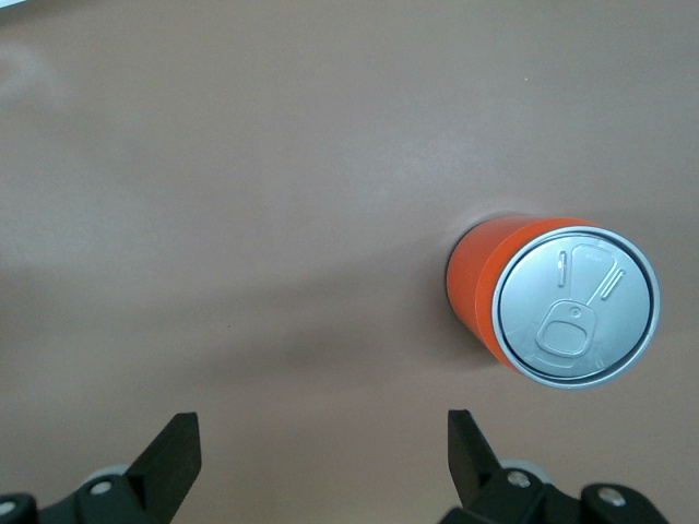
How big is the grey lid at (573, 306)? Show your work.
Physical span ≈ 16.7 cm
Endpoints: (493, 306), (659, 306)
Span in pixels = 659 - 493 = 166 px
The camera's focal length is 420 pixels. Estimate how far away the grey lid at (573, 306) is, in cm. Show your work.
Distance from the camera = focal length · physical span / span in pixels = 420 · 16.7 / 166 = 42.3 cm
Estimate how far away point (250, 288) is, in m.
0.633
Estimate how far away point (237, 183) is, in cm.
61.5
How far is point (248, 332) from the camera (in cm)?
64.2
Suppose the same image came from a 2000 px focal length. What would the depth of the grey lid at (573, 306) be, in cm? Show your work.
Distance from the camera = focal length · physical span / span in pixels = 2000 · 16.7 / 166 = 201.2 cm
